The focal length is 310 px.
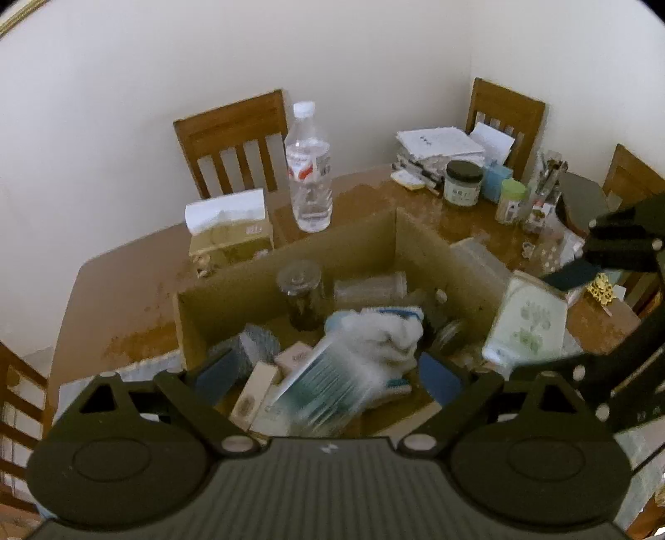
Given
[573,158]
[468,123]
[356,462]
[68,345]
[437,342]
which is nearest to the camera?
[356,462]

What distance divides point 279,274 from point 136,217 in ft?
3.268

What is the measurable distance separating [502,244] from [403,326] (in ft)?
0.985

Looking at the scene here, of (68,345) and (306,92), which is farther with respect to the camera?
(306,92)

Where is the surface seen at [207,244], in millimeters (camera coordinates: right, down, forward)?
(-184, -54, 443)

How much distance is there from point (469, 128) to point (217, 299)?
1311 millimetres

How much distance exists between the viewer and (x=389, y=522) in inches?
1.49

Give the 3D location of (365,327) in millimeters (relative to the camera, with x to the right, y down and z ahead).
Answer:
(33, 44, 284)

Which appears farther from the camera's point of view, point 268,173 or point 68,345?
point 268,173

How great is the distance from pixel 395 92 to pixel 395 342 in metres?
1.143

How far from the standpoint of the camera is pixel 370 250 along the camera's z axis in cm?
39.5

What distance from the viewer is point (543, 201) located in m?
0.423

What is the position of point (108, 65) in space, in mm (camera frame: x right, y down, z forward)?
(-704, -685, 614)

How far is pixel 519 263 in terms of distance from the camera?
43.2 centimetres

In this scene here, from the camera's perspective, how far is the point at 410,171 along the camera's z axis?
64.5 centimetres

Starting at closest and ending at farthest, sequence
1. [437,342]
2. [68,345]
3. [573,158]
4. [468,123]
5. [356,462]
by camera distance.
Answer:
[356,462], [437,342], [68,345], [573,158], [468,123]

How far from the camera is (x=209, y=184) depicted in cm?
100.7

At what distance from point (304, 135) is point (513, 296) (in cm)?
37.1

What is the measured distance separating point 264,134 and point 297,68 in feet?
0.883

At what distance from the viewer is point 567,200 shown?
28.8 centimetres

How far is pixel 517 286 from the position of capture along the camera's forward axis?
0.166m

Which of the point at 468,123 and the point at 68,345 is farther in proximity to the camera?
the point at 468,123

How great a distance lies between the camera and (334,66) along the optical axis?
0.922m
